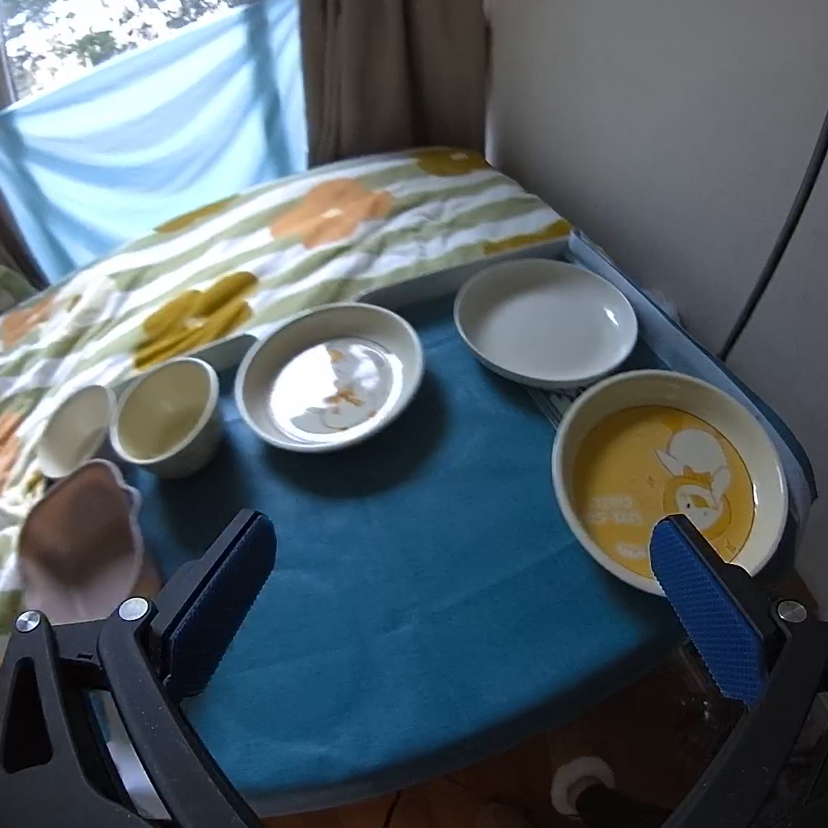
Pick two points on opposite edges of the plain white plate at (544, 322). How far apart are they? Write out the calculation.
Actual span: about 18.0 cm
Opposite edges: (455, 298), (632, 350)
Span in pixels = sqrt((632 - 455)^2 + (350 - 298)^2) = 184 px
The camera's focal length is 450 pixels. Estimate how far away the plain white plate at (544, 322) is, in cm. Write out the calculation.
Distance = focal length * actual span / span in pixels = 450 * 18.0 / 184 = 44.0 cm
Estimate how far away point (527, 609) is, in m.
0.277
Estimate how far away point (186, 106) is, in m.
0.993
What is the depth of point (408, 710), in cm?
23.1
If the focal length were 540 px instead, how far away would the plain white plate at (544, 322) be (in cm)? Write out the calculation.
Distance = focal length * actual span / span in pixels = 540 * 18.0 / 184 = 52.8 cm
